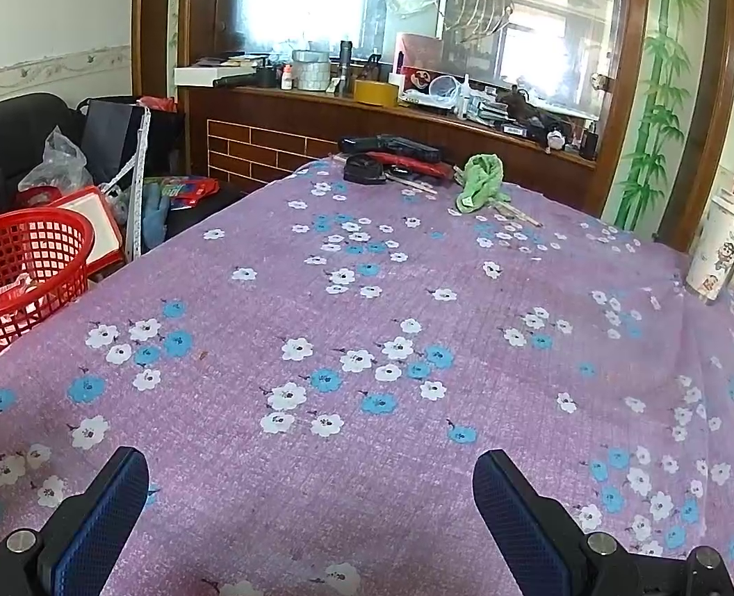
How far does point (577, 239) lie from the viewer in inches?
25.03

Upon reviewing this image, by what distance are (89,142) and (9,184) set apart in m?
0.275

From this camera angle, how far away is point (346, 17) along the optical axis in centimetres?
105.3

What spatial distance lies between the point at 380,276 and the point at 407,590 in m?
0.297

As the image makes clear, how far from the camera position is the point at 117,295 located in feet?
1.065

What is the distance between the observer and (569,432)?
283 mm

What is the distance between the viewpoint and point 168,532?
0.175m

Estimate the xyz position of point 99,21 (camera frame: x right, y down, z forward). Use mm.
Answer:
(-978, -1116, 1153)

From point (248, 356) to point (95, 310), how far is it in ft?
0.471

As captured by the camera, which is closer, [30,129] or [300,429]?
[300,429]

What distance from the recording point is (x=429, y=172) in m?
0.689

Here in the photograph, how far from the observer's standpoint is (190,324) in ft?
1.036

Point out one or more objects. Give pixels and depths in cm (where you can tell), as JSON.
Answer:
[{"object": "purple flowered tablecloth", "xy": [388, 305], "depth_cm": 38.4}, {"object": "paper cup", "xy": [722, 249]}, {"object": "green cloth", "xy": [482, 180], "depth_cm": 65.5}]

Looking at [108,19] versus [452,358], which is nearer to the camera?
[452,358]

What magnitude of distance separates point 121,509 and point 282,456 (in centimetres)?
16.1

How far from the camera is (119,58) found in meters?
1.326

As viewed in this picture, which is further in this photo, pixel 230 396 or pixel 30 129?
pixel 30 129

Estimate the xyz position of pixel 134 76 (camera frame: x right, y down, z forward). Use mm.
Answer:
(-802, -830, 1224)
